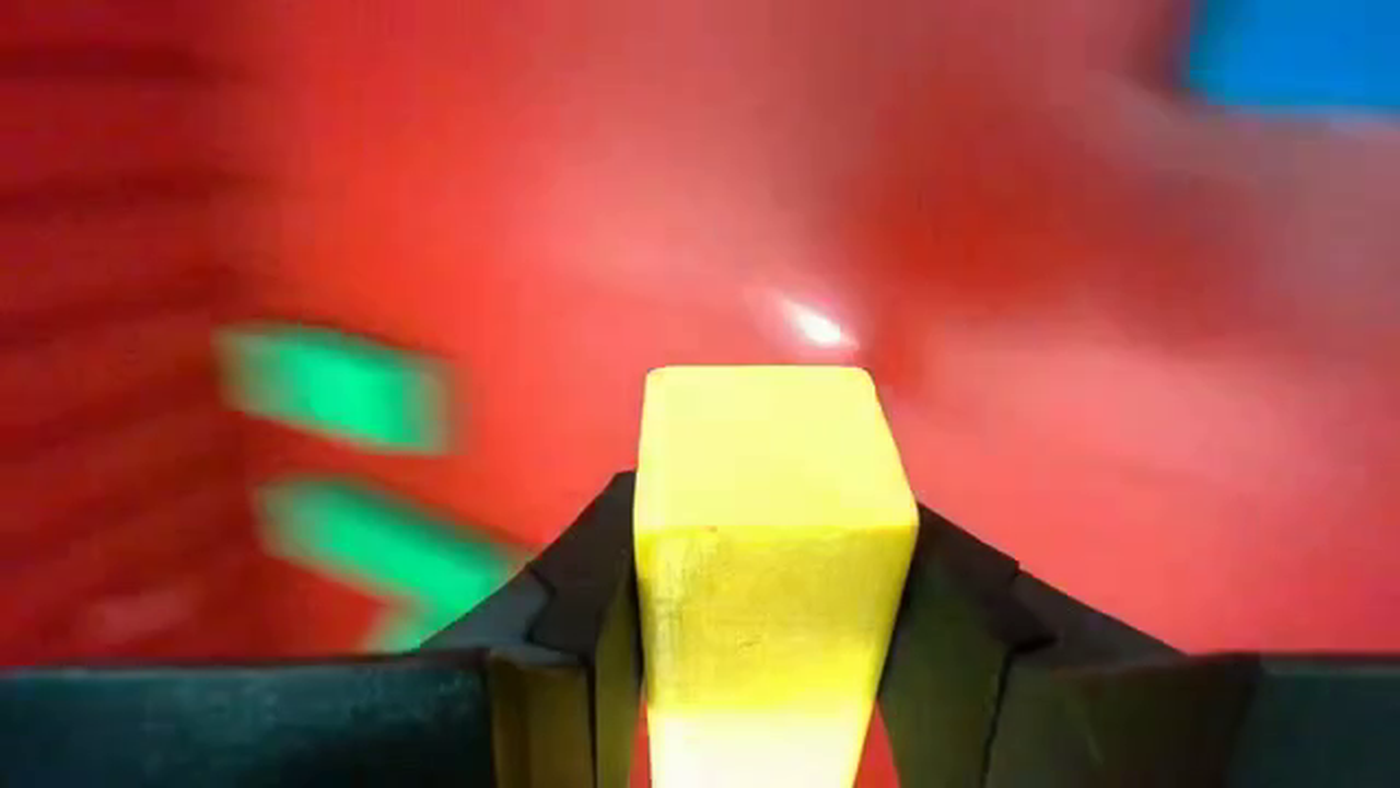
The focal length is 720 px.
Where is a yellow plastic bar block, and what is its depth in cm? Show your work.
Pixel: (775, 517)
Edge pixels: (639, 576), (904, 576)
Apparent size = 904 - 639 = 265 px
True size: about 2.9 cm
Depth = focal length * true size / apparent size = 720 * 2.9 / 265 = 7.9 cm
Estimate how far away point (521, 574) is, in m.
0.07
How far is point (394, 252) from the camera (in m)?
0.22
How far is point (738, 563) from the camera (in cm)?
7.7
